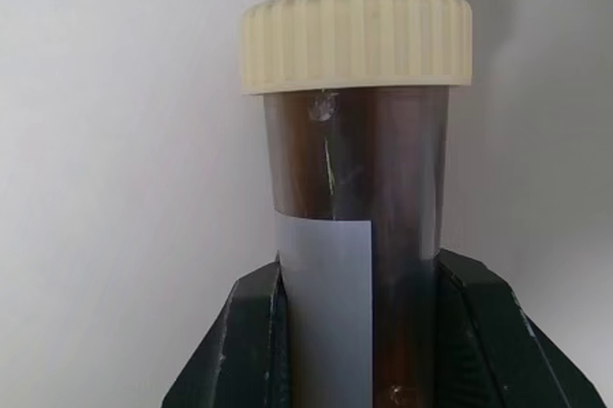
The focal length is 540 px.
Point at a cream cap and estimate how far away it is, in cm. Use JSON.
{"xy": [366, 36], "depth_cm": 6.6}
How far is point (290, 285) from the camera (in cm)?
8.0
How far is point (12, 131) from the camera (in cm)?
9.9
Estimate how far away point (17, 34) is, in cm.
9.4
